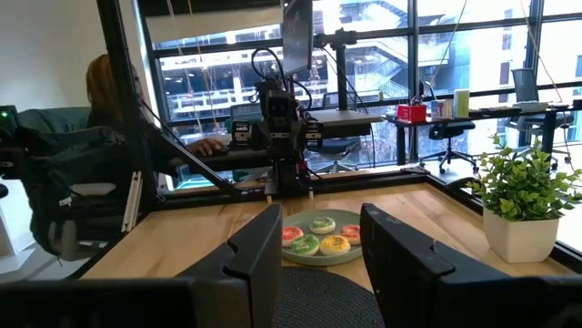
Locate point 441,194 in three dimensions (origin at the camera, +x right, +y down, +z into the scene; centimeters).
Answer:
(33.5, 6.7, 68.2)

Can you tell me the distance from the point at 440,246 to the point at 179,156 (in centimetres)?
73.2

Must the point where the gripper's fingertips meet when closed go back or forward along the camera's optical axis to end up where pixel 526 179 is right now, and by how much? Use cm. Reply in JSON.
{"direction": "forward", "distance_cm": 27.7}

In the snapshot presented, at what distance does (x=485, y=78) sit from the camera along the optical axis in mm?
3316

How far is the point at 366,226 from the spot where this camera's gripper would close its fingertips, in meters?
0.019

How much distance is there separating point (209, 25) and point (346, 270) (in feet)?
10.735

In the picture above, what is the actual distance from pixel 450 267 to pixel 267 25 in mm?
3432

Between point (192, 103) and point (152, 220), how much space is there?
111.24 inches

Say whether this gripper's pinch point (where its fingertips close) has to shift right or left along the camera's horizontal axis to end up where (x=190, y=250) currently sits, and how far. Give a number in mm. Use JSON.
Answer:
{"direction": "left", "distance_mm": 203}

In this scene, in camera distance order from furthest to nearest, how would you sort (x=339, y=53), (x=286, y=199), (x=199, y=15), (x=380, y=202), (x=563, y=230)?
(x=199, y=15) → (x=339, y=53) → (x=286, y=199) → (x=380, y=202) → (x=563, y=230)

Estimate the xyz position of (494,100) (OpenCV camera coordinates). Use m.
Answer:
(2.254, -0.738, 3.349)

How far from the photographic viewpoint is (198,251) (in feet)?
1.719

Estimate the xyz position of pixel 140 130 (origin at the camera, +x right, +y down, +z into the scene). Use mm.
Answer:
(-369, -82, 695)

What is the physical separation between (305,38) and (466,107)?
1.657 m

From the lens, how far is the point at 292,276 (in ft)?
1.400

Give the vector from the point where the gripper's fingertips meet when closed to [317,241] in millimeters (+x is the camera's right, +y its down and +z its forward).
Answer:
(24, 106, 373)

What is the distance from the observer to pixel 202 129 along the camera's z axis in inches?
130.47

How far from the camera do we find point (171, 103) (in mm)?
3268

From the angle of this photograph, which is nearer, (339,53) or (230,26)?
(339,53)

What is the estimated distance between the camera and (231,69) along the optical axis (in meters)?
3.206

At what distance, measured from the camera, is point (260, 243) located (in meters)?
0.073

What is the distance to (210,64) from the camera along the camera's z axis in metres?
3.188

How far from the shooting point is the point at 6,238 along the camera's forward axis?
2.455m

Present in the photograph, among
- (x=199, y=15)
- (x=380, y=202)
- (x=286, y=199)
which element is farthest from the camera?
(x=199, y=15)

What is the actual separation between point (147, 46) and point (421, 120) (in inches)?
111.04

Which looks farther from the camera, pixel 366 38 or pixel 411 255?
pixel 366 38

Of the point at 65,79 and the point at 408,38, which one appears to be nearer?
the point at 65,79
